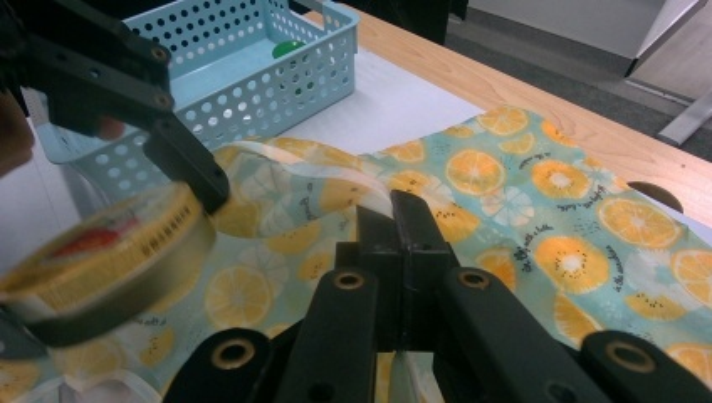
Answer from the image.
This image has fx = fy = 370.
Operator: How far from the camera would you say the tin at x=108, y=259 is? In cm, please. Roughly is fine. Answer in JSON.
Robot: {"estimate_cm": 11}
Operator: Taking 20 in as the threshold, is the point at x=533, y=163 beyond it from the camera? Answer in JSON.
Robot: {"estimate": false}
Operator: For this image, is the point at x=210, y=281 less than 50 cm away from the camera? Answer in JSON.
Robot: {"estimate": true}
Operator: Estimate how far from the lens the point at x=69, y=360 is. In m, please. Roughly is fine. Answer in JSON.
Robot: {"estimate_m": 0.24}
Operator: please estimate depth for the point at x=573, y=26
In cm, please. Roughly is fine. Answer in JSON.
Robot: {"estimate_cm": 144}
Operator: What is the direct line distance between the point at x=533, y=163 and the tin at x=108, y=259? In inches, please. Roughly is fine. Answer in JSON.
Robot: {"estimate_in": 12}
